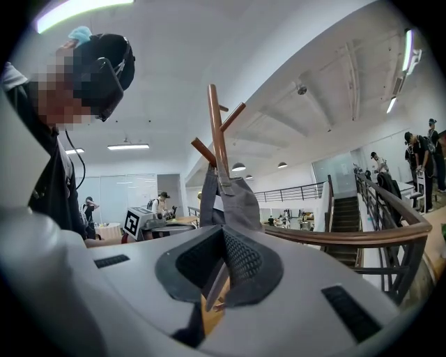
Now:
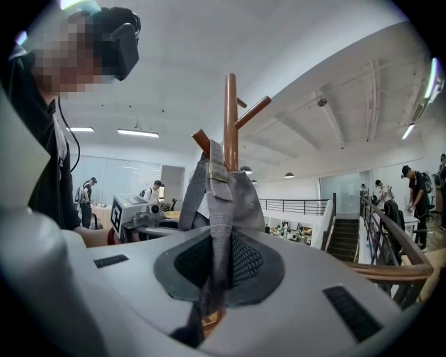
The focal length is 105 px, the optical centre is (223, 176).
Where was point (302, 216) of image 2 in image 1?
[301, 202]
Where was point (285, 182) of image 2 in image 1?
[279, 172]
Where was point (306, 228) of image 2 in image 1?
[307, 213]
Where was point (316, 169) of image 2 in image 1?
[307, 154]
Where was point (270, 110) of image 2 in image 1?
[252, 106]
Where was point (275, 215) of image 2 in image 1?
[275, 206]
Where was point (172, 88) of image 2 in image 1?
[156, 97]
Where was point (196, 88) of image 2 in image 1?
[179, 94]
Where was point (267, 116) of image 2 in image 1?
[251, 113]
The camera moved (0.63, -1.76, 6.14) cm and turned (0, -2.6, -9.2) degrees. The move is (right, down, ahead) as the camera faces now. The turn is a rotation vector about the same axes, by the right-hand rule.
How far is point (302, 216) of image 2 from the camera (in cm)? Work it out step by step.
Same point in image 1: (301, 202)
Lens distortion: too large to triangulate
Estimated depth ≈ 429.5 cm
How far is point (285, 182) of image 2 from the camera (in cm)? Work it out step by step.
Same point in image 1: (279, 172)
Lens distortion: too large to triangulate
Estimated depth ≈ 535.3 cm
